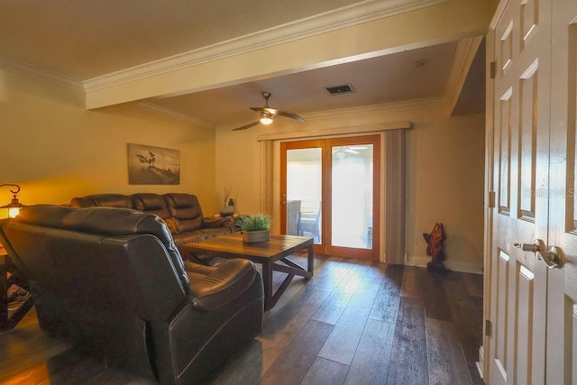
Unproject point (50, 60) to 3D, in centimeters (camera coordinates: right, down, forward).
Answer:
(-253, -140, 285)

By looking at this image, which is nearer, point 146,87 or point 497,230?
point 497,230

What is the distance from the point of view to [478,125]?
11.9 ft

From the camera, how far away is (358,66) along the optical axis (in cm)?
278

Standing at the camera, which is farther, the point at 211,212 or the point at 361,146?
the point at 211,212

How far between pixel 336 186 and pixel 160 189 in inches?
117

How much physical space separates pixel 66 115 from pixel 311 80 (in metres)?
3.07

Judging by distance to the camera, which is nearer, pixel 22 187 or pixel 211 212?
pixel 22 187

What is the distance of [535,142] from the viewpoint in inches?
38.8

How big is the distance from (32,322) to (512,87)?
3.68 m

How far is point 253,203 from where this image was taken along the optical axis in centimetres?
525

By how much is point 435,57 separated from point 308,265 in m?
2.63

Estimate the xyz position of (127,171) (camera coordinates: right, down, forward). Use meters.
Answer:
(-2.43, -0.31, 4.05)

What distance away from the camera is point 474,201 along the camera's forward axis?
12.1 feet

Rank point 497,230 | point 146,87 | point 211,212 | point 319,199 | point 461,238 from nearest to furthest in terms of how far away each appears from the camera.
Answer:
point 497,230 < point 146,87 < point 461,238 < point 319,199 < point 211,212

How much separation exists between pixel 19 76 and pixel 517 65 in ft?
14.4

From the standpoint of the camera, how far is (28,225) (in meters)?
1.64

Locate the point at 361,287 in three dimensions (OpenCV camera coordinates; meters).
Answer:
(0.84, 1.09, 3.08)

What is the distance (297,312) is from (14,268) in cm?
230

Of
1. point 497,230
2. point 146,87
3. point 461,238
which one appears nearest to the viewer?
point 497,230

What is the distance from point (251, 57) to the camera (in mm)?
2402

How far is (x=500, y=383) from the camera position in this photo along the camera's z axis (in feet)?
4.30

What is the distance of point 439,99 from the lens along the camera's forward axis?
3.77 m
